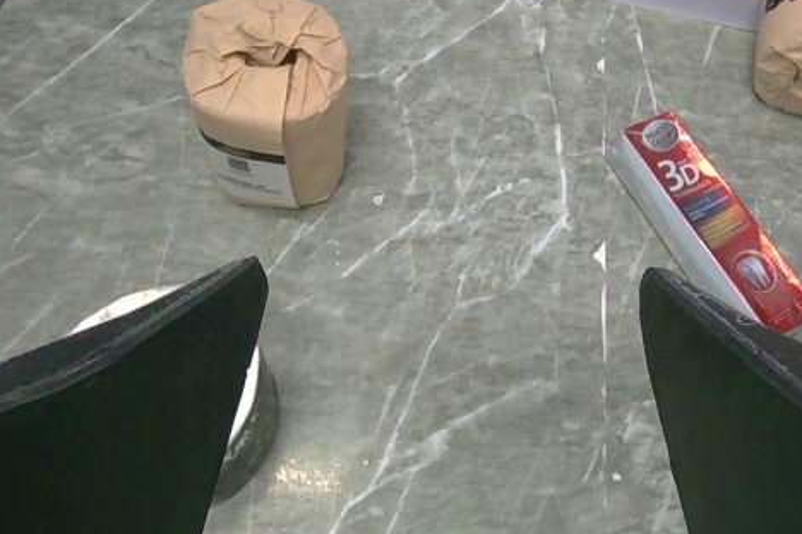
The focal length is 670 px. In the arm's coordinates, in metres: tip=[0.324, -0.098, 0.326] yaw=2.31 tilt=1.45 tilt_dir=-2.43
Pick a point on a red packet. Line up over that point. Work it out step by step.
Red packet: pixel (727, 255)
Spot straight below the gripper: (354, 494)
Gap right in the picture ≈ 0.253 m
Gap up in the picture ≈ 0.168 m
Picture right, in the arm's axes = (cos(yaw), sin(yaw)) = (cos(2.31), sin(2.31)) = (-0.674, 0.739)
Picture up, in the arm's axes = (-sin(yaw), cos(yaw)) = (-0.739, -0.674)
Move = gap right * picture right + gap up * picture up = 0.253 * (-0.674, 0.739) + 0.168 * (-0.739, -0.674) = (-0.295, 0.074) m
New position = tip + move = (0.324, -0.098) + (-0.295, 0.074) = (0.029, -0.024) m
Length of the move = sqrt((-0.295)^2 + 0.074^2) = 0.304 m
Lined up to begin with (within 0.02 m)? 0.304 >= 0.02, so no
